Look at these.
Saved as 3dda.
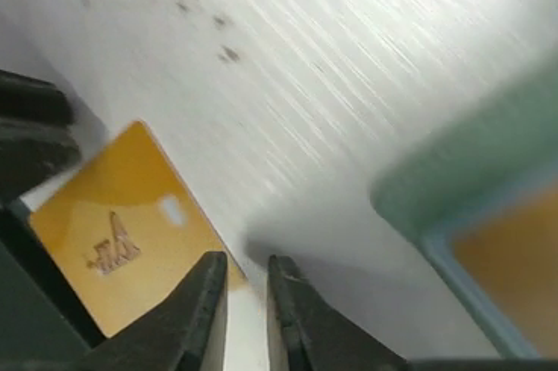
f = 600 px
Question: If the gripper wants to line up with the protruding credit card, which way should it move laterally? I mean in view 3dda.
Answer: left

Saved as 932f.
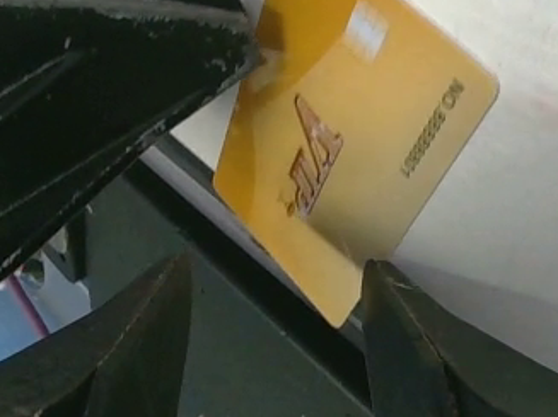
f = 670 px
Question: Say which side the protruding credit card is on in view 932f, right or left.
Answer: right

